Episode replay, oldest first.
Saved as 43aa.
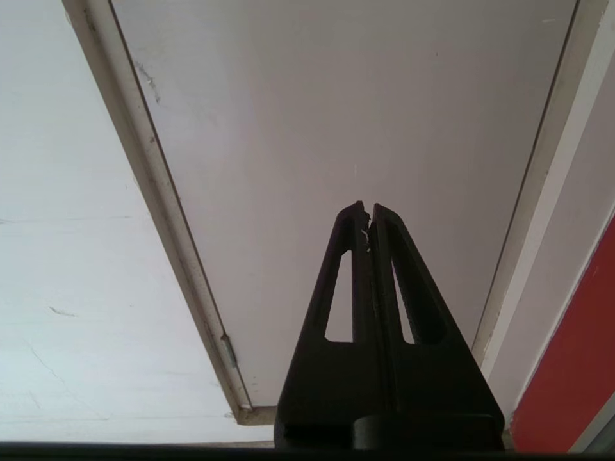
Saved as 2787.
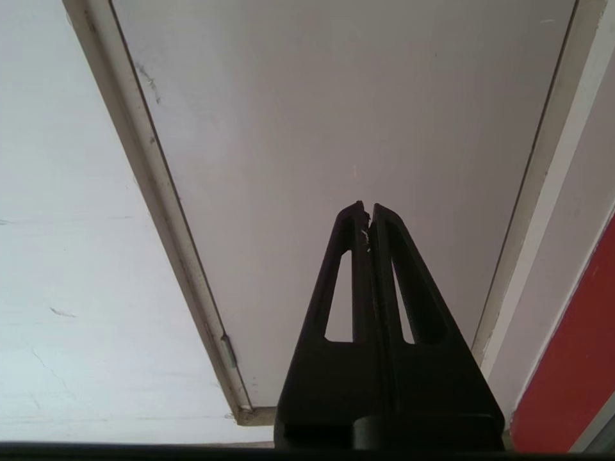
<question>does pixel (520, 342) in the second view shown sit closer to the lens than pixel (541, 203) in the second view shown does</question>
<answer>No.</answer>
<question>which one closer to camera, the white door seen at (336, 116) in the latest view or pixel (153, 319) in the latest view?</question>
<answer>The white door seen at (336, 116) in the latest view.</answer>
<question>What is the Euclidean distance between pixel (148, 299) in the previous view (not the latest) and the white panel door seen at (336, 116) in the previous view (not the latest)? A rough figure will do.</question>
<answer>About 454 mm.</answer>
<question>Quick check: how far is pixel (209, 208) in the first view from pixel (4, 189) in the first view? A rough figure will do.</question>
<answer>About 271 mm.</answer>
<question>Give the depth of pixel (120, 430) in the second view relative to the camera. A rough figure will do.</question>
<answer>About 1064 mm.</answer>
